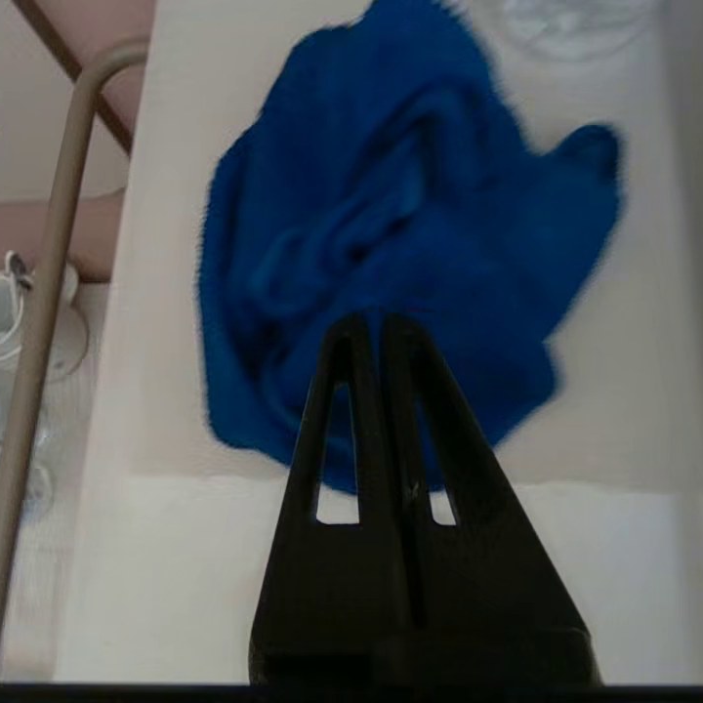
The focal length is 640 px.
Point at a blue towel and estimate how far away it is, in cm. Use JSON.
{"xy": [392, 208], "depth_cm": 16.9}
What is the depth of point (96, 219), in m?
0.59
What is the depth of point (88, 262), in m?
0.70
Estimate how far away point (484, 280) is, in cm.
17.9
